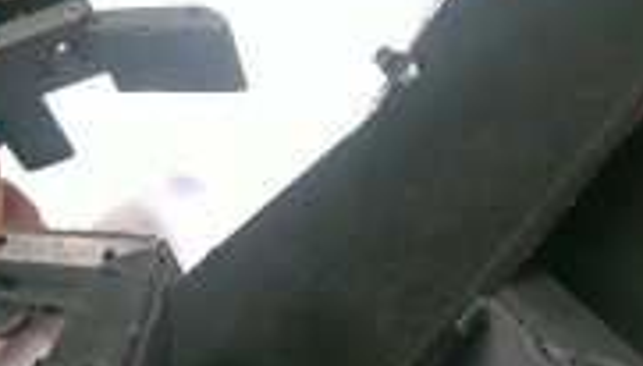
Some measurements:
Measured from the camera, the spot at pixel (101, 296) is three inches away.
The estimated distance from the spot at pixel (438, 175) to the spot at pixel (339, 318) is one inch.
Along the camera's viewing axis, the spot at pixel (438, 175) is four inches out.
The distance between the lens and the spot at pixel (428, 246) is four inches.
